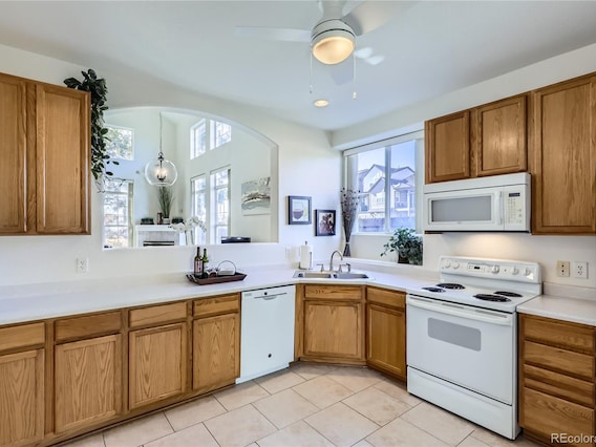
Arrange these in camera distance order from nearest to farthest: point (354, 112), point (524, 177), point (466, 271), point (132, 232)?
point (524, 177) → point (466, 271) → point (354, 112) → point (132, 232)

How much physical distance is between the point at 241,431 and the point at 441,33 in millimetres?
2949

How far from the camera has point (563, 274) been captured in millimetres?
2365

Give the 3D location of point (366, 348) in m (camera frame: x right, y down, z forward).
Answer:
(0.65, 1.20, 3.01)

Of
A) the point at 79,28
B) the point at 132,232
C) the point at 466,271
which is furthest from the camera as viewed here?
the point at 132,232

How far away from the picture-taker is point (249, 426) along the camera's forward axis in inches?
84.3

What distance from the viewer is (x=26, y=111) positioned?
192 centimetres

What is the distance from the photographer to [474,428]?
7.20 feet

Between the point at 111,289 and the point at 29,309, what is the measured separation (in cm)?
60

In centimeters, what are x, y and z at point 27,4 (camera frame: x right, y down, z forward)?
(-156, -126, 171)

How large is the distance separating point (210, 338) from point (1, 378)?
1.26 m

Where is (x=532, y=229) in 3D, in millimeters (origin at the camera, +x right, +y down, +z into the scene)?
(1670, 41, 2301)

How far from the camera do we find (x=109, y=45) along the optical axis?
6.97 feet

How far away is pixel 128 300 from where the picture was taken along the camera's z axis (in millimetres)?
2102

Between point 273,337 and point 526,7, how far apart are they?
115 inches

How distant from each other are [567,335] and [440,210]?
123 cm

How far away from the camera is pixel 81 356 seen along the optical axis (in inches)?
75.9

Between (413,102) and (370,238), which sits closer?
(413,102)

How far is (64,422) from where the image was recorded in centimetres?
187

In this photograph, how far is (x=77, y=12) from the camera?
69.9 inches

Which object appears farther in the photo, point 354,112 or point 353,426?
point 354,112

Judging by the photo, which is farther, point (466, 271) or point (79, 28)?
point (466, 271)

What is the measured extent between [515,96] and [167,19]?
2.48 m
